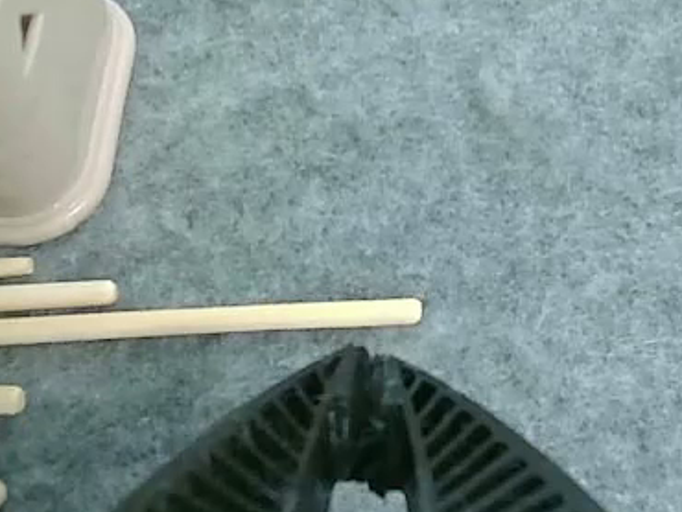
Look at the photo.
Can you measure the spot at <399, 299> to the spot at <284, 6>? Answer in cm.
9 cm.

Looking at this photo, is the spot at <546, 439> or the spot at <531, 170> farther from where the picture was taken?
The spot at <531, 170>.

How far does the spot at <148, 144> lie from the point of view of this shot? Answer in cm.
20 cm.

